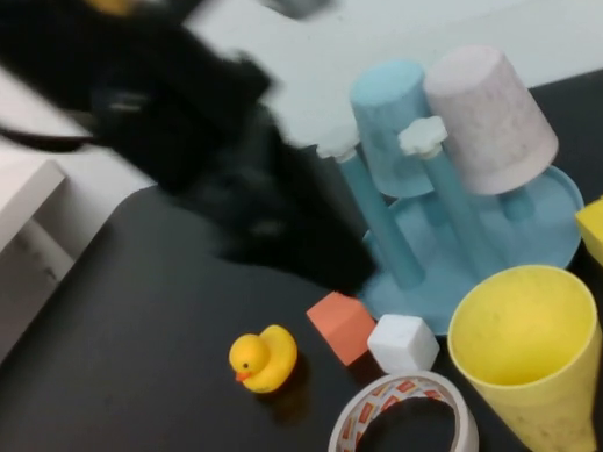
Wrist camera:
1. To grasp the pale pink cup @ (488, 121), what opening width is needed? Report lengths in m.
approximately 0.059 metres
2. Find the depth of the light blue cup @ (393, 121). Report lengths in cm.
approximately 43.3 centimetres
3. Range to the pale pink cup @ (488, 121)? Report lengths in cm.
approximately 41.8 centimetres
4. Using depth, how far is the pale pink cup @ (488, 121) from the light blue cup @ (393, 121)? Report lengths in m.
approximately 0.058 metres
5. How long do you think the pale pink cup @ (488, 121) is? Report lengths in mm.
approximately 94 millimetres
